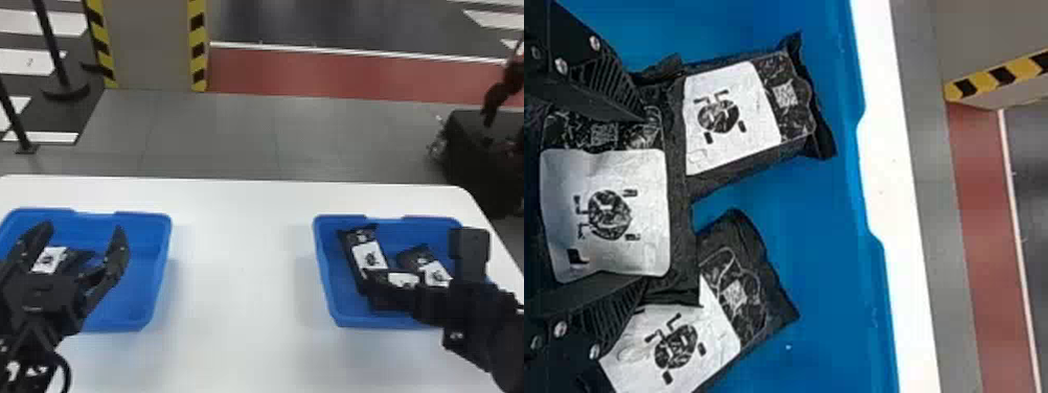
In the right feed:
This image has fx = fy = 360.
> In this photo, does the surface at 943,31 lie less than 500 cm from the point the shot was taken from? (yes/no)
yes
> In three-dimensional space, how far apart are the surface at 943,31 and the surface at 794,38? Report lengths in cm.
228.8
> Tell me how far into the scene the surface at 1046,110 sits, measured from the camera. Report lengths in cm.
369.6
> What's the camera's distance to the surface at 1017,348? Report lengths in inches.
102.0
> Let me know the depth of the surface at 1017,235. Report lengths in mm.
2808
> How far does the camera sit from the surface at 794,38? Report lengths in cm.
25.5
